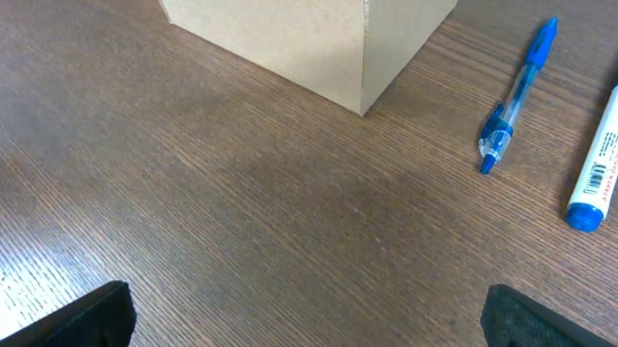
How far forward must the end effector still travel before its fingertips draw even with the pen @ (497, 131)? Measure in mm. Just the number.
131

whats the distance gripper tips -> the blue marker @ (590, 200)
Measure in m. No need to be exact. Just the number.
0.16

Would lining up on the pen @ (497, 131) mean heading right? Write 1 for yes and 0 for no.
1

